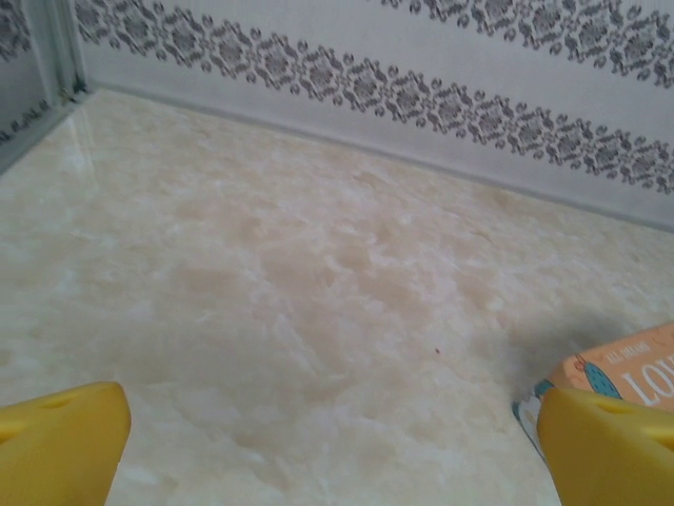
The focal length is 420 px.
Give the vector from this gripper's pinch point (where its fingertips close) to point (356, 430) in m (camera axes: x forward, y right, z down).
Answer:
(0.212, 0.019, 0.094)

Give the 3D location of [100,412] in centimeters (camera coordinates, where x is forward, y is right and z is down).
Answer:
(8.4, -4.7, 3.2)

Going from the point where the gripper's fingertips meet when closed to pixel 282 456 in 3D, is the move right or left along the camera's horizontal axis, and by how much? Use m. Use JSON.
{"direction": "left", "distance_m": 0.033}

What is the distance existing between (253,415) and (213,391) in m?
0.034

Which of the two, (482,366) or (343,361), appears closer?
(343,361)

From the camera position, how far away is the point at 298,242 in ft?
1.388

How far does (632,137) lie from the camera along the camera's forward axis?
56.5 cm

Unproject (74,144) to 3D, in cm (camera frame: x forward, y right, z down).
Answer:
(44.8, -28.0, -12.2)

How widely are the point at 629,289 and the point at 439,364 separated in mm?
303

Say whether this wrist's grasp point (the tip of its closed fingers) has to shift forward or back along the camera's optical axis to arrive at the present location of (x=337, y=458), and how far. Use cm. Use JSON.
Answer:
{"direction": "forward", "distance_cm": 19.5}

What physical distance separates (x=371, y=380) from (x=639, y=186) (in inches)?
21.70

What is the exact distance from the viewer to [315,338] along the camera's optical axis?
1.152 feet

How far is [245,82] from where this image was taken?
55.5 centimetres

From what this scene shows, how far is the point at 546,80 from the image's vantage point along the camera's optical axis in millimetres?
524

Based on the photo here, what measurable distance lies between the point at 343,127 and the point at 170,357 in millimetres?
403

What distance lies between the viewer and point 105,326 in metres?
0.316

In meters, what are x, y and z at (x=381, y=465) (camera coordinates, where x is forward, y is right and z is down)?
(0.292, 0.037, 0.148)

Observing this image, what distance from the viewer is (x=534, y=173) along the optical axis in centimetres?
61.2

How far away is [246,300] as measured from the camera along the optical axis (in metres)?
0.362

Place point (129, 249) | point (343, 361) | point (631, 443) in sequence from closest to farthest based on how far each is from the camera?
point (631, 443), point (343, 361), point (129, 249)

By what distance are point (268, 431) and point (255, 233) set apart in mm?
197

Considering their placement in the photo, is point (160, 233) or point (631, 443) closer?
point (631, 443)

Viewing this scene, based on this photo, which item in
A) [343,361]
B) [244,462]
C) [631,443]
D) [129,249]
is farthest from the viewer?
[129,249]

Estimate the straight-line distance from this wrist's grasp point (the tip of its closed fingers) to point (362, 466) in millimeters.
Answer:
226

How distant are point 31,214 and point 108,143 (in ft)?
0.422

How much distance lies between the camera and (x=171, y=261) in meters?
0.372
